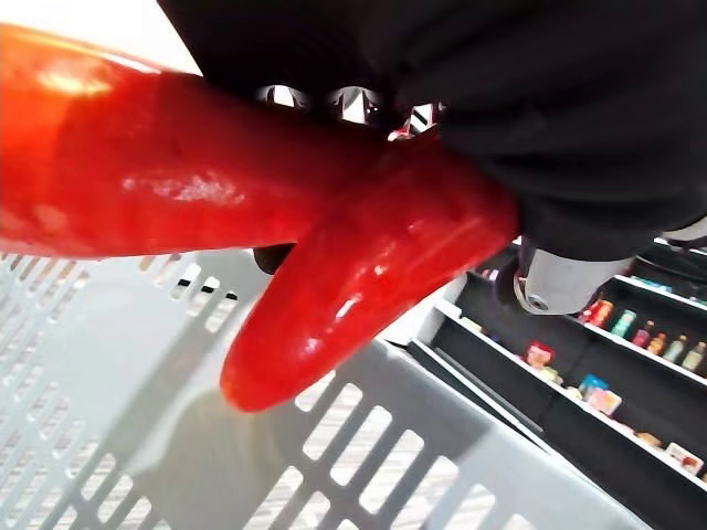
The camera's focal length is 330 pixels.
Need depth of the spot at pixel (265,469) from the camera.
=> 147 millimetres.
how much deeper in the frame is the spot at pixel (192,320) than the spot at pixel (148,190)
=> 103 millimetres.
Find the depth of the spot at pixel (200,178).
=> 68 millimetres.
